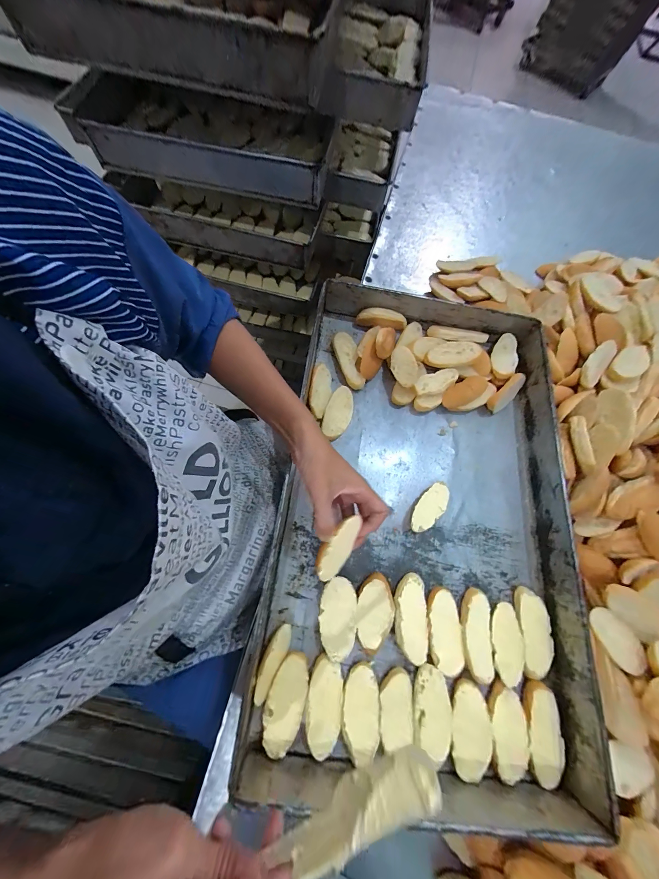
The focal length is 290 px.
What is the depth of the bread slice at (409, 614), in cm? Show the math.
Edge pixels: (409, 573), (415, 667)
Physical span ≈ 11.6 cm
Span in pixels = √((415 - 409)² + (667 - 573)²) = 94 px
Depth = focal length · physical span / span in pixels = 290 · 11.6 / 94 = 35.8 cm
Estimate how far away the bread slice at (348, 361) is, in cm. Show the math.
Edge pixels: (340, 332), (357, 390)
Physical span ≈ 9.9 cm
Span in pixels = √((357 - 340)² + (390 - 332)²) = 60 px
Depth = focal length · physical span / span in pixels = 290 · 9.9 / 60 = 47.9 cm
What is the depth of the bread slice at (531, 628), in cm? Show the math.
Edge pixels: (525, 587), (539, 681)
Physical span ≈ 11.9 cm
Span in pixels = √((539 - 525)² + (681 - 587)²) = 95 px
Depth = focal length · physical span / span in pixels = 290 · 11.9 / 95 = 36.3 cm
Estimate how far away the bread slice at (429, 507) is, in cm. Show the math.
Edge pixels: (446, 485), (411, 531)
Physical span ≈ 8.1 cm
Span in pixels = √((446 - 411)² + (531 - 485)²) = 58 px
Depth = focal length · physical span / span in pixels = 290 · 8.1 / 58 = 40.5 cm
